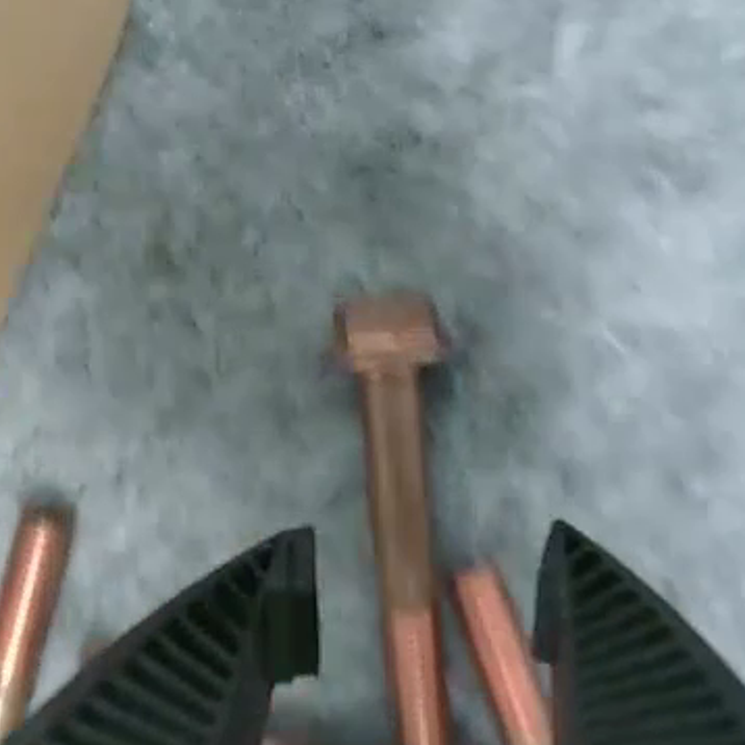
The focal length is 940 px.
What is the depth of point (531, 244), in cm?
15.2
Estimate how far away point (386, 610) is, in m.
0.151
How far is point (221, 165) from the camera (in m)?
0.158
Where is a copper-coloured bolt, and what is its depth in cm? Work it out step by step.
Location: (390, 336)
Opposite edges: (383, 295), (449, 732)
Apparent span = √((449 − 383)² + (732 − 295)²) = 442 px
Real span ≈ 7.1 cm
Depth = focal length × real span ÷ apparent span = 940 × 7.1 ÷ 442 = 15.1 cm
